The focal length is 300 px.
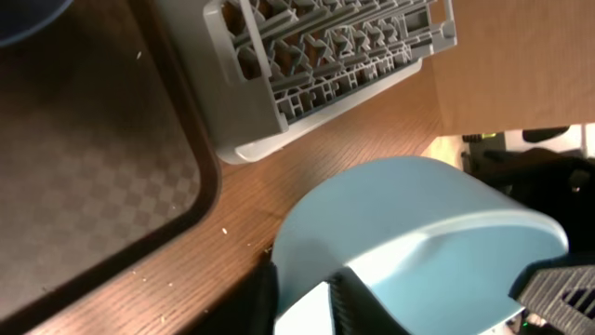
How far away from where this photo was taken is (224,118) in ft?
0.875

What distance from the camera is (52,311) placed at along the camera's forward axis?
20.3cm

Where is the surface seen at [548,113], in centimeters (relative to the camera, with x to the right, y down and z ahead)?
(54.9, -12.1, 65.7)

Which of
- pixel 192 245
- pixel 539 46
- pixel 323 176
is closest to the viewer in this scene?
pixel 192 245

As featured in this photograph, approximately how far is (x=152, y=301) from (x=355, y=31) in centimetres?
43.3

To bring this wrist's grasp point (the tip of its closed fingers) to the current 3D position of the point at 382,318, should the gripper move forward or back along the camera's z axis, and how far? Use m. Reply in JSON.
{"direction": "back", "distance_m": 0.034}

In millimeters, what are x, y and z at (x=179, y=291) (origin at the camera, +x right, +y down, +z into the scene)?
(-111, 114, 277)

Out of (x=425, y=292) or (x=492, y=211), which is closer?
(x=492, y=211)

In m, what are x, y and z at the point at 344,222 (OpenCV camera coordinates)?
(0.014, 0.017, 0.095)

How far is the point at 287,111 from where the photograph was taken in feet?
1.186

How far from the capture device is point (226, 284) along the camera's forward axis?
31.3 centimetres

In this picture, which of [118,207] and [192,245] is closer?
[118,207]

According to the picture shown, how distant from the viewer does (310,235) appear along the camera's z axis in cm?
9.9

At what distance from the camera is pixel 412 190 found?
0.096 m

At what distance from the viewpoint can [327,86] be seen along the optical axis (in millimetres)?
408

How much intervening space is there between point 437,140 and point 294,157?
0.526m

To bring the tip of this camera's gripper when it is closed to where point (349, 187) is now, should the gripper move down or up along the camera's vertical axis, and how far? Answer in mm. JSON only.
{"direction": "up", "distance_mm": 27}

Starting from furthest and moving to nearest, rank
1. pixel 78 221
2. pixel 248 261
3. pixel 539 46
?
pixel 539 46 > pixel 248 261 > pixel 78 221

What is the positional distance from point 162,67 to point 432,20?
20.40 inches

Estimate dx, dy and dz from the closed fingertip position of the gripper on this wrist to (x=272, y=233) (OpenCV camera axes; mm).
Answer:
(-31, 44, 266)

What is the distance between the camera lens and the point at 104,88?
0.231 metres

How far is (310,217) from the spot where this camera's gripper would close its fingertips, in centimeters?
2.0

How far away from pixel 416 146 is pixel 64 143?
2.048 ft

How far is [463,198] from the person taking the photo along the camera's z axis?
0.295ft

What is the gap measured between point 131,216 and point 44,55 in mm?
129

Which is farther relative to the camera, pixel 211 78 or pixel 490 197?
pixel 211 78

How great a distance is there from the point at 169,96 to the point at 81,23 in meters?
0.078
